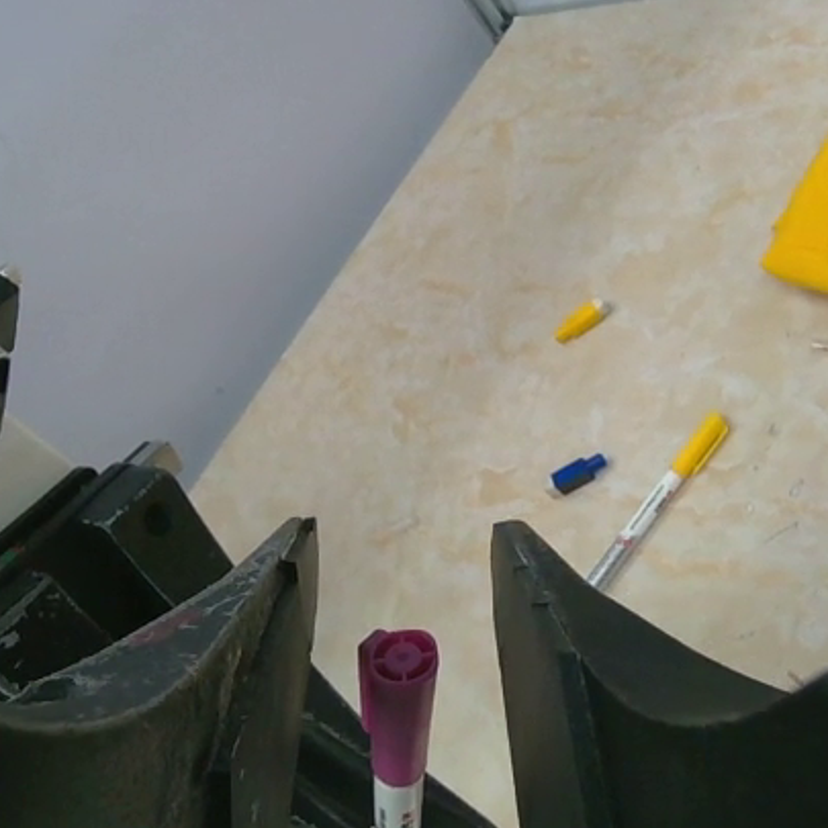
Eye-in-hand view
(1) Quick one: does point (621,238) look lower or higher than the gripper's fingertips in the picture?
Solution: higher
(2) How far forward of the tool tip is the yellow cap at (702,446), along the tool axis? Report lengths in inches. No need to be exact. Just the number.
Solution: 8
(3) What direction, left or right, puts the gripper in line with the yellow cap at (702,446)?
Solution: right
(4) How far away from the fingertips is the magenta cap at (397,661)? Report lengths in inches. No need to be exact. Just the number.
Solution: 1
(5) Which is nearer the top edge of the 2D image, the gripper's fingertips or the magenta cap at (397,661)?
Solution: the gripper's fingertips
